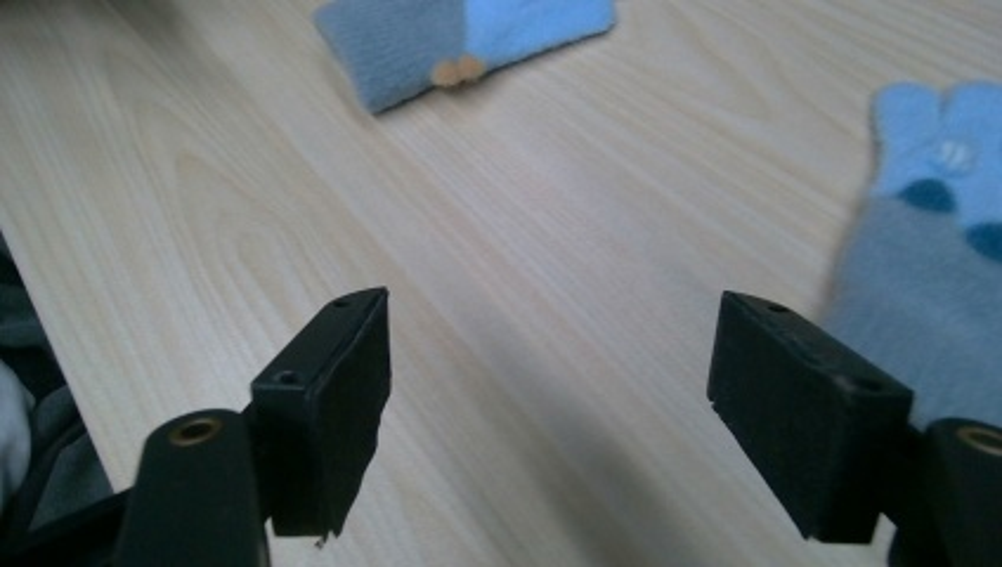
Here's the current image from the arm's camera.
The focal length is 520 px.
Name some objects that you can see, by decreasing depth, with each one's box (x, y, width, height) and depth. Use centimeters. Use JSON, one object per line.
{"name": "blue gray fuzzy sock", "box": [314, 0, 300, 113], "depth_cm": 18.9}
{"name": "blue gray fuzzy sock", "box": [825, 83, 177, 345], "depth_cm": 14.1}

